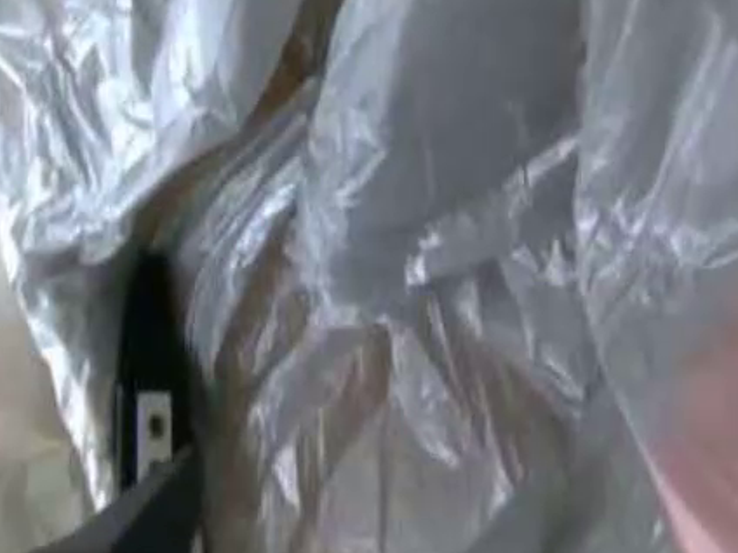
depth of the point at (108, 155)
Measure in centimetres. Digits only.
19.0
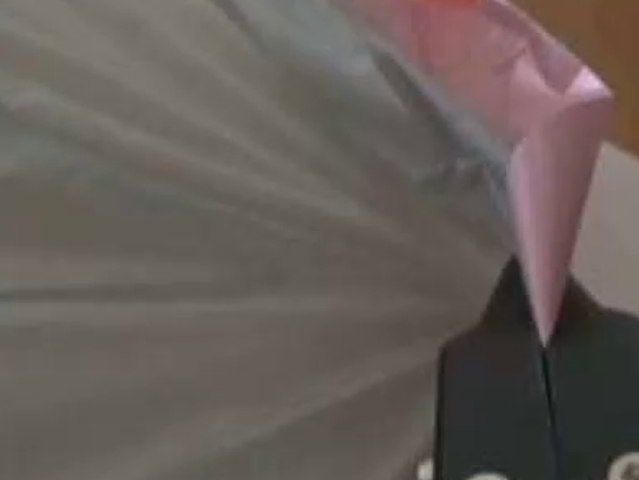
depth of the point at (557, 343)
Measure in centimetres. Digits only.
11.3
